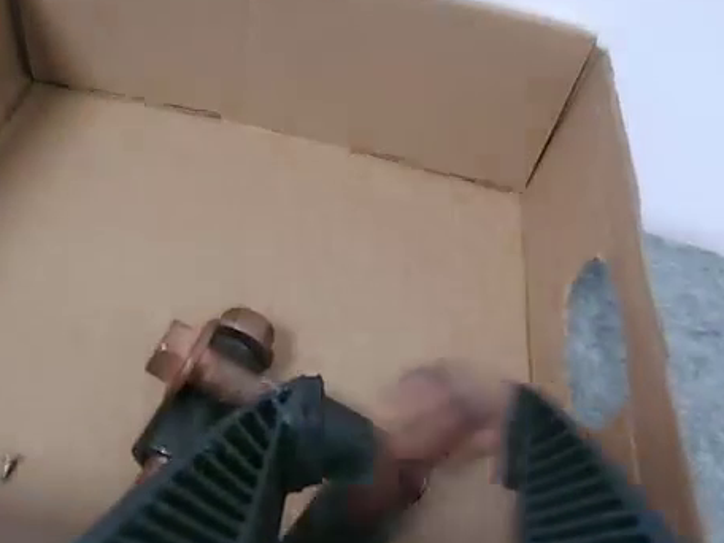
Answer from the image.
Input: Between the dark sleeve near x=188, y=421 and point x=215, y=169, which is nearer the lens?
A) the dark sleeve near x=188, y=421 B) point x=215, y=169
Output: A
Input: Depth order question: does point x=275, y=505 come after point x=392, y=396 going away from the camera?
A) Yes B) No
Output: B
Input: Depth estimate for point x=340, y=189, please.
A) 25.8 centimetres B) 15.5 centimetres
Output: A
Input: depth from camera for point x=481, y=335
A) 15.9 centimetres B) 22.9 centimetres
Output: B
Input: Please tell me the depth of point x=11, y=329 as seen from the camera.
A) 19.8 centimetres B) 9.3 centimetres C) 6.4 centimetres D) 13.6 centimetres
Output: A
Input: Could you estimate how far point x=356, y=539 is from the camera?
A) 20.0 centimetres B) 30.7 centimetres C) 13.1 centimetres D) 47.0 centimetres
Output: C
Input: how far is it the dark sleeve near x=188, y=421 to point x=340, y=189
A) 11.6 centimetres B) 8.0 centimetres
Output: A
